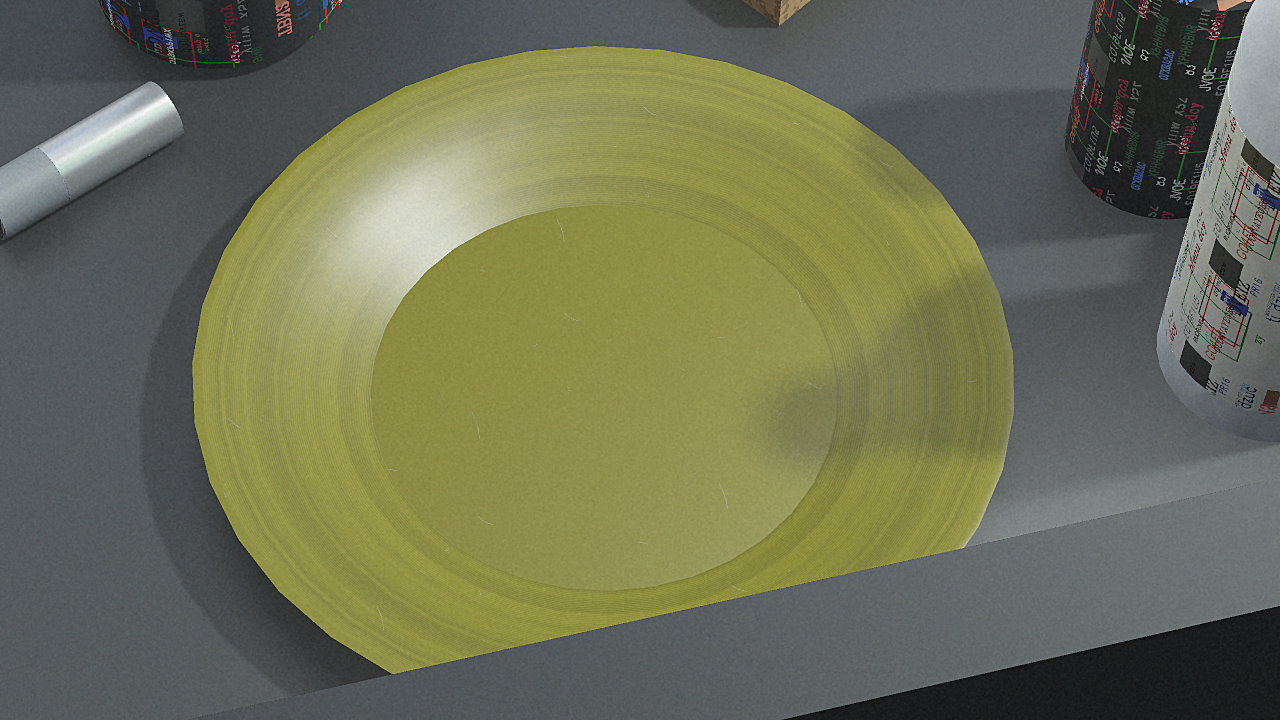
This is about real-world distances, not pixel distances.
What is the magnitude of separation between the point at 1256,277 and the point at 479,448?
24.2cm

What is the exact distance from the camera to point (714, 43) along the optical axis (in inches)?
40.34

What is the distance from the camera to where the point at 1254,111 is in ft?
2.731

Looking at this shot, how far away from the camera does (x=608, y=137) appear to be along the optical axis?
3.233 feet

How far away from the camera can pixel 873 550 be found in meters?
0.893

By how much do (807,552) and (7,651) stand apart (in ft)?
0.789

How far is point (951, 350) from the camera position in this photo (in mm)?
933

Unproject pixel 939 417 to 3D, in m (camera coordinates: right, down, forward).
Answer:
(0.093, 0.018, 0.920)

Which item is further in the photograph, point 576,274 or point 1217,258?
point 576,274

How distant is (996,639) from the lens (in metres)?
0.415

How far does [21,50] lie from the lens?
3.335ft

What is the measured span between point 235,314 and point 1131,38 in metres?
0.292

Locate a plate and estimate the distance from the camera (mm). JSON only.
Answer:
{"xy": [593, 355], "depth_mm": 944}

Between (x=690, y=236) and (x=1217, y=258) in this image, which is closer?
(x=1217, y=258)

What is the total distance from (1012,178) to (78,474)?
322mm

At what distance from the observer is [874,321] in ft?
3.108

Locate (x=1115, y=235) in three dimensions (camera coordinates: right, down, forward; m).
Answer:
(0.157, -0.041, 0.981)
